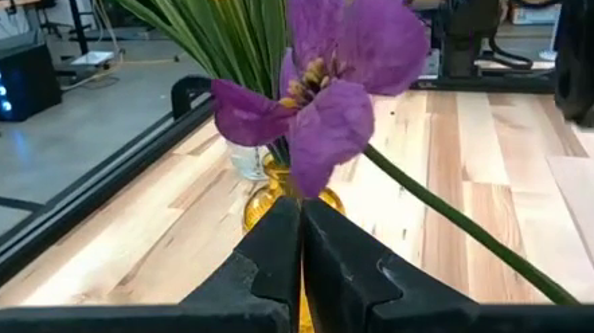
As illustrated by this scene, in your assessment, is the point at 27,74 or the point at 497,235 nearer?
the point at 497,235

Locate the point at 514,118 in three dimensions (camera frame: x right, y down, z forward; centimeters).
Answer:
(28.8, -6.5, 60.5)

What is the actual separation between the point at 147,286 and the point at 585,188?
1.376 ft

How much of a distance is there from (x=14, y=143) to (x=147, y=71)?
153.3cm

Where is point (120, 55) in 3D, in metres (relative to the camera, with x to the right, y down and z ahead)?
(-1.814, -1.134, 4.253)

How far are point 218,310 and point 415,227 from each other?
0.385 meters

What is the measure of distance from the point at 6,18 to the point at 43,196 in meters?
2.151

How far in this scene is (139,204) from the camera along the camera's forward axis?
1.478 ft

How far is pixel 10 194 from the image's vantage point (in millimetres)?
2089

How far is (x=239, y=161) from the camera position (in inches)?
19.50

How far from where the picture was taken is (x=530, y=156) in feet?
1.678

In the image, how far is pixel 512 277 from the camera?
0.345 metres

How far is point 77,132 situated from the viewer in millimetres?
2777

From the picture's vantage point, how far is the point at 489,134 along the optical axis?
562mm

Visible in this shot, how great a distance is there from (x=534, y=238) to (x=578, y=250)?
1.21 inches

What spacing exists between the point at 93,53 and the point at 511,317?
15.345 feet

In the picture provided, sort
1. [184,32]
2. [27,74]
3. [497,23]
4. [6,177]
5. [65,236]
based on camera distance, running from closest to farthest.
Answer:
[184,32]
[65,236]
[497,23]
[6,177]
[27,74]

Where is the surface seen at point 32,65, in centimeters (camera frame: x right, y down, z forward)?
(-195.5, -74.7, 300.5)

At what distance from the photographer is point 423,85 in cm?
72.8

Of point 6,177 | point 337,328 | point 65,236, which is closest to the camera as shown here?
point 337,328

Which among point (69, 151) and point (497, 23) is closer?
point (497, 23)

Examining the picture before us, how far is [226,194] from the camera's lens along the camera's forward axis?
464 millimetres

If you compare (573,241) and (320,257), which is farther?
(573,241)
